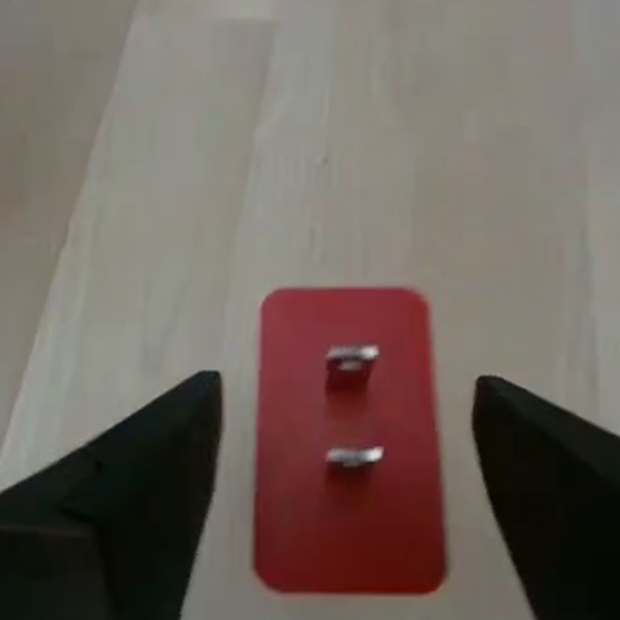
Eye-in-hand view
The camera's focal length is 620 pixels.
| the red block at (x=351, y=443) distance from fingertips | 0.02 m. |
